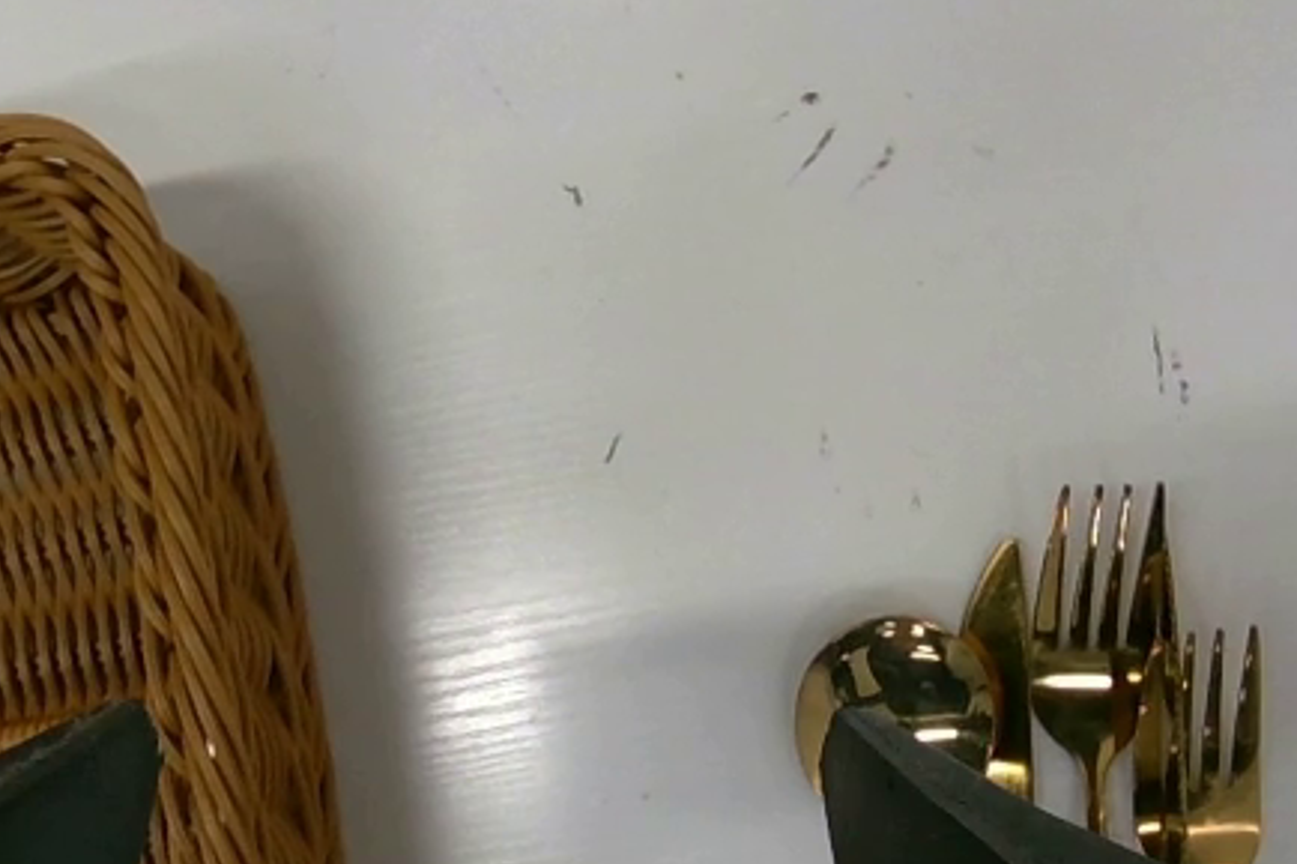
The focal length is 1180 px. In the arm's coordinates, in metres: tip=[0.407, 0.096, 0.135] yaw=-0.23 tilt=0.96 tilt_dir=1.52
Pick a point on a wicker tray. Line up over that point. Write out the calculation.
Wicker tray: pixel (192, 470)
Where the gripper would land: (632, 702)
Offset right in the picture: about -0.074 m
Offset up in the picture: about 0.045 m
Picture right, in the arm's axes = (cos(yaw), sin(yaw)) = (cos(-0.23), sin(-0.23)) = (0.974, -0.228)
Picture up, in the arm's axes = (-sin(yaw), cos(yaw)) = (0.228, 0.974)
Move = offset right * picture right + offset up * picture up = -0.074 * (0.974, -0.228) + 0.045 * (0.228, 0.974) = (-0.062, 0.061) m
Target = tip + move = (0.407, 0.096) + (-0.062, 0.061) = (0.345, 0.157) m
Length of the move = sqrt((-0.062)^2 + 0.061^2) = 0.087 m
Lined up to begin with (within 0.02 m)? 0.087 >= 0.02, so no
